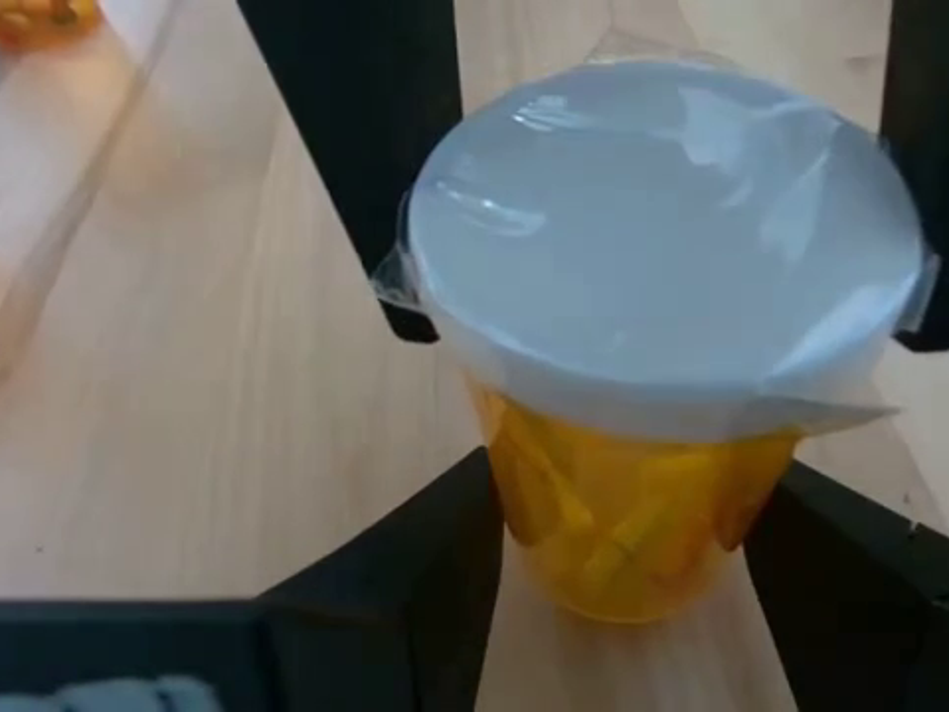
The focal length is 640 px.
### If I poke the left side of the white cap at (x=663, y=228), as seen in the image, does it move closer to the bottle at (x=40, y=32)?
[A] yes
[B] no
[B] no

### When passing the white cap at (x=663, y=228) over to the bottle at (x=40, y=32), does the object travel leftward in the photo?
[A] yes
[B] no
[A] yes

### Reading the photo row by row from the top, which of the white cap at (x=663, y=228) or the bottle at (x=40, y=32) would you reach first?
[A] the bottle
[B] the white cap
[A] the bottle

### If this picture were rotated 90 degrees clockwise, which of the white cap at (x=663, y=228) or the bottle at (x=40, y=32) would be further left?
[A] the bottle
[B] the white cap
[B] the white cap

